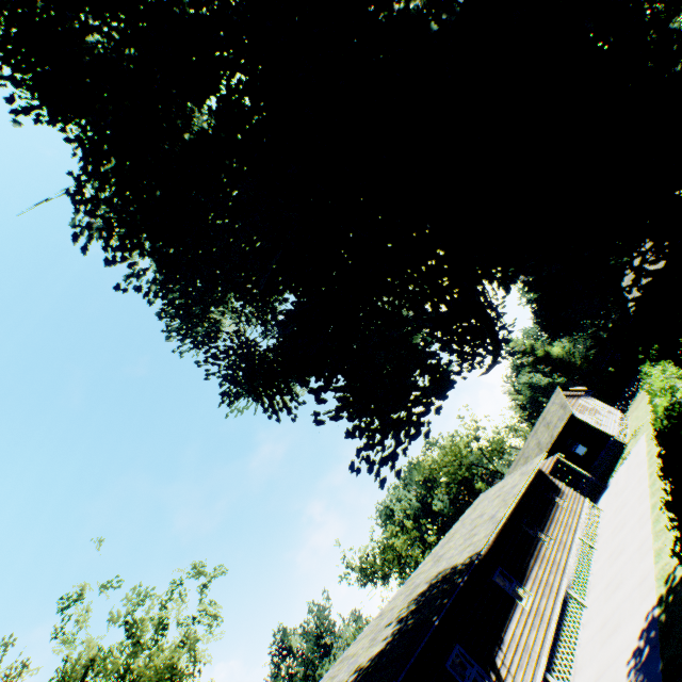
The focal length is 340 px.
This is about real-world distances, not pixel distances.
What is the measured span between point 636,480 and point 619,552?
20.9ft

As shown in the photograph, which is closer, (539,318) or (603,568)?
(603,568)

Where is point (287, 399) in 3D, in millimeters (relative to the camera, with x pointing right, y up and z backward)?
(-3440, -3712, -21797)

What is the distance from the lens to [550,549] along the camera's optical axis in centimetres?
1814

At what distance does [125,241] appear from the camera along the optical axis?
11.3 meters

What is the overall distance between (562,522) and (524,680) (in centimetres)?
1110

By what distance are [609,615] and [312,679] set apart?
84.4m

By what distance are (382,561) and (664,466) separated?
199 ft

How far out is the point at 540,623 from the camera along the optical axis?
46.0 feet

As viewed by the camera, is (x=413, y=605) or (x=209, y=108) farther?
(x=413, y=605)

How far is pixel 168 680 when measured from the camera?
1969cm

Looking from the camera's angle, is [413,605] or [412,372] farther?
[413,605]

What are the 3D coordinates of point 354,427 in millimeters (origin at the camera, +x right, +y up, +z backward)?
(611, -3985, -15648)

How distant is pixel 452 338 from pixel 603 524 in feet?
57.9

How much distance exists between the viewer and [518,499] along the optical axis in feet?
70.0

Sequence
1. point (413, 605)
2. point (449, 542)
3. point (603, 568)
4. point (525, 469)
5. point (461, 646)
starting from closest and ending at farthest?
1. point (461, 646)
2. point (413, 605)
3. point (603, 568)
4. point (449, 542)
5. point (525, 469)

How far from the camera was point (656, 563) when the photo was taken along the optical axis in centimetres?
1180

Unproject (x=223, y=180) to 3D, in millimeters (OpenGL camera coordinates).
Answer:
(-3896, 5306, -11281)

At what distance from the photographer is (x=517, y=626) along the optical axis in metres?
13.6

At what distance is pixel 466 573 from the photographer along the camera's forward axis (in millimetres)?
13602

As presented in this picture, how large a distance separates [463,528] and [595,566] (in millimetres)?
6756

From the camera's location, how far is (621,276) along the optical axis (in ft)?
32.0

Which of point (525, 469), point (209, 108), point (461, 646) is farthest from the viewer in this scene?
point (525, 469)
